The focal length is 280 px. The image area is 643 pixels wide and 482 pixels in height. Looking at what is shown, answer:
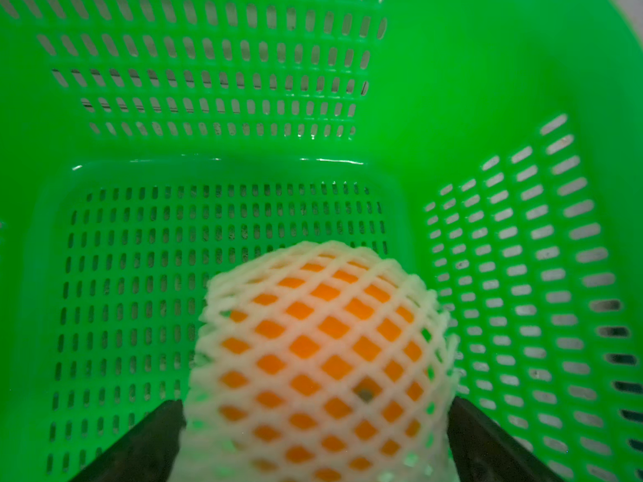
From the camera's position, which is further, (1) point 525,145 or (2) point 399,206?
(2) point 399,206

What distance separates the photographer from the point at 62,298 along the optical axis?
0.128m

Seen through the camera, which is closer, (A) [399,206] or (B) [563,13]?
(B) [563,13]

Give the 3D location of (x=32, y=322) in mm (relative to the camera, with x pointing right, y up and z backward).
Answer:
(-131, -35, -123)

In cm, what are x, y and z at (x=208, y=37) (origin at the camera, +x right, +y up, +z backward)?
(-4.3, 7.2, -10.8)

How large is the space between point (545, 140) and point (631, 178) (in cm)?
2.7

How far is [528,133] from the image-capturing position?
0.105 metres

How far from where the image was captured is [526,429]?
0.106 metres

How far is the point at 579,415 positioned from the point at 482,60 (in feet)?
0.395

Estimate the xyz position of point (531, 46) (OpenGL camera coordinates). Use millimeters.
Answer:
(71, 61, -97)

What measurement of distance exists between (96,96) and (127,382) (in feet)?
0.392

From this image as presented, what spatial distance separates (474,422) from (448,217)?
0.086 m

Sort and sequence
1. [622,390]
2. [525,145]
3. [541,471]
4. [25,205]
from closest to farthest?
[541,471]
[622,390]
[525,145]
[25,205]

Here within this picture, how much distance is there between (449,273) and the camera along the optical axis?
5.45 inches

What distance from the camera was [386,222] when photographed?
161mm

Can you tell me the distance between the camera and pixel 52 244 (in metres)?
0.132

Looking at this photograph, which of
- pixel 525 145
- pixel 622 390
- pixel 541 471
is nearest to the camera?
pixel 541 471

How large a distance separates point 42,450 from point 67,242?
0.282 feet

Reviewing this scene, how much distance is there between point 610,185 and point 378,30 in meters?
0.093

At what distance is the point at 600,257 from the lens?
0.281ft

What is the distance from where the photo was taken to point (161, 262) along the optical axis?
0.138 m

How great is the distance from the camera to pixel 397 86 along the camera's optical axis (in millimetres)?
129

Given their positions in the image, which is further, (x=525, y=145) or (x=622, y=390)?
(x=525, y=145)
